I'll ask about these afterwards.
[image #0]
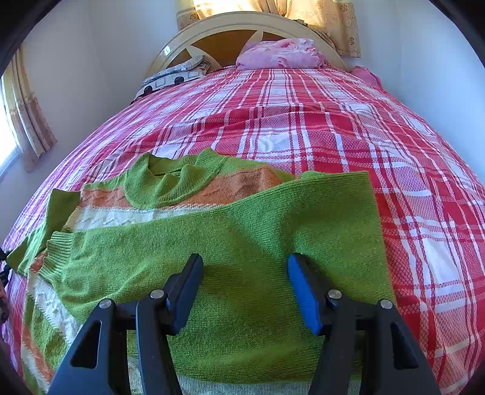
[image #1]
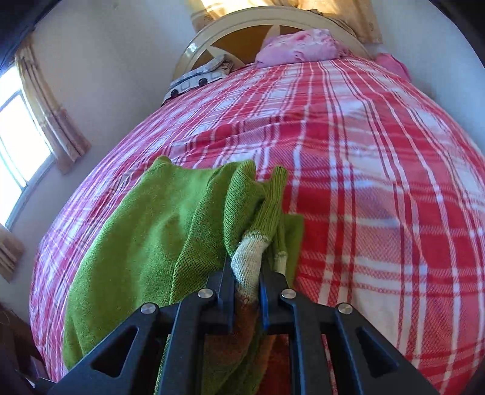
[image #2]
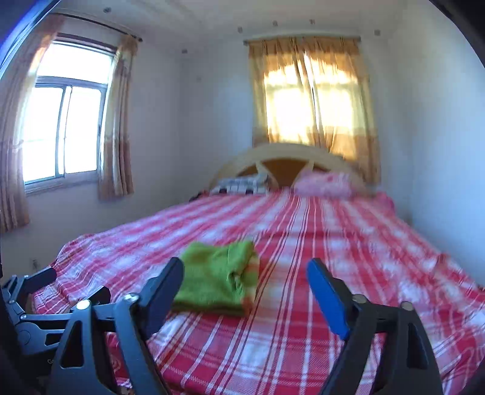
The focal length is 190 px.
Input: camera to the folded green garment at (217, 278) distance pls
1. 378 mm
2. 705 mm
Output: 1
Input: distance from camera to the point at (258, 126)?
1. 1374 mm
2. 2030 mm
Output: 2
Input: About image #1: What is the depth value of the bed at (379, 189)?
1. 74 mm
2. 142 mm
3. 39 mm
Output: 2
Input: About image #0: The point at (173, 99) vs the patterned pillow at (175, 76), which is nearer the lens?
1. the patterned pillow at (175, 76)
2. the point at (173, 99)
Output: 2
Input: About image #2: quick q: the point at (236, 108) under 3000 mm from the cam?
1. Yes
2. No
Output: 1
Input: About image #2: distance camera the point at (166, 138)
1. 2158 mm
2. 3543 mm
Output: 1
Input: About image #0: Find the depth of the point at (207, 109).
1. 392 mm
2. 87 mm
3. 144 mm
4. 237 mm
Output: 1
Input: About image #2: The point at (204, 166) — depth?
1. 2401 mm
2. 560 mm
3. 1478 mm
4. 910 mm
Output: 1
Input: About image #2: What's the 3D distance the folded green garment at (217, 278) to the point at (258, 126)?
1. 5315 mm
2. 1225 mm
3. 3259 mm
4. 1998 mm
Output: 4
